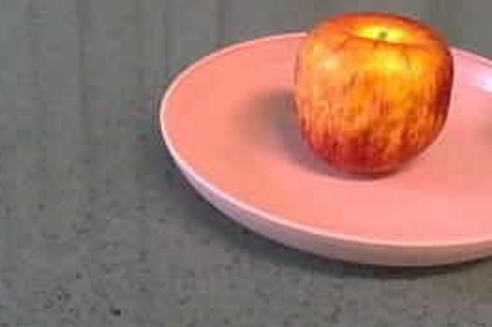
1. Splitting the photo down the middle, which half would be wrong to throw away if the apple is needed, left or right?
right
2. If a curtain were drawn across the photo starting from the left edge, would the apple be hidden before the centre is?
no
